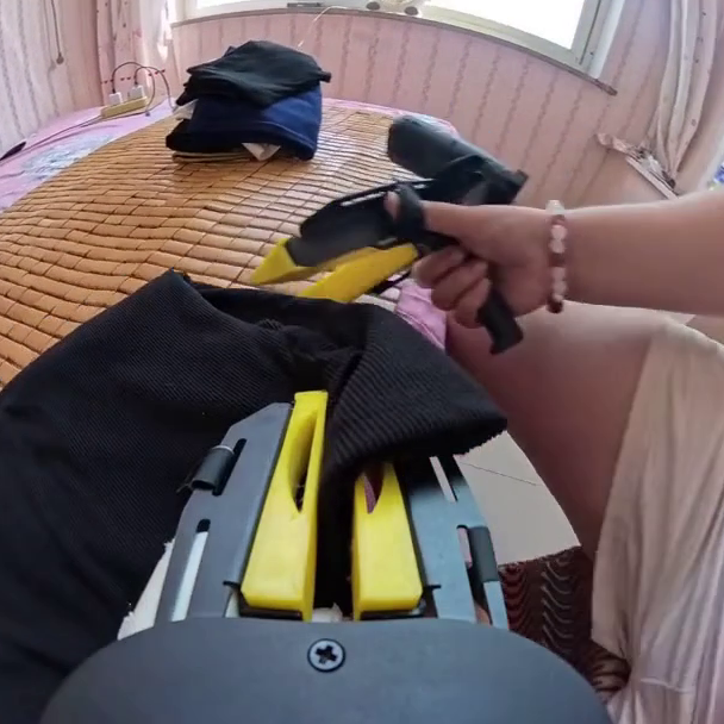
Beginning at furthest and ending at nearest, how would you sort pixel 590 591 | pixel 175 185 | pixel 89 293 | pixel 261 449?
pixel 175 185 > pixel 89 293 > pixel 590 591 > pixel 261 449

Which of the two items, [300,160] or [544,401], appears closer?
[544,401]

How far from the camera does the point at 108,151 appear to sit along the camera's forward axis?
0.637 metres

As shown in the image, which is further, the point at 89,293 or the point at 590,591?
the point at 89,293

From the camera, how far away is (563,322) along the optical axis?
279mm

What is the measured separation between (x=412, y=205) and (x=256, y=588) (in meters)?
0.212

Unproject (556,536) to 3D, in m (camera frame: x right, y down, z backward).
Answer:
(0.567, 0.482, -0.787)

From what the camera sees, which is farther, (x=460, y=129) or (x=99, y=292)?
(x=460, y=129)

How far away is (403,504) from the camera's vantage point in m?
0.078

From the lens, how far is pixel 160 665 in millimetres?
34

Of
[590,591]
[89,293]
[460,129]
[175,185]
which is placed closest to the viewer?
[590,591]

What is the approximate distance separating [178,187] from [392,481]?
0.624 metres

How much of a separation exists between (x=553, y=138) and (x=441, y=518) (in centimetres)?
202.5

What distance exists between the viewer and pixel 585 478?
0.785 ft

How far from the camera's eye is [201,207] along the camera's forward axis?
441 mm

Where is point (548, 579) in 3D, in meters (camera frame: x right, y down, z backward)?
(0.202, 0.222, -0.276)

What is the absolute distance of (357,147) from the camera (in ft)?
2.207

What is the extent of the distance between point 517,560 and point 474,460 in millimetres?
309

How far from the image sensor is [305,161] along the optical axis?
1.916 ft

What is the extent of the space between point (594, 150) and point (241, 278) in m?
1.975

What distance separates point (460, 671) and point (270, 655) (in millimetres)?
32

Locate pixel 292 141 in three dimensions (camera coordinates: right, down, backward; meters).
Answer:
(-0.120, -0.404, -0.532)

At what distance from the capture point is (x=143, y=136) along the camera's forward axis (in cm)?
70.4
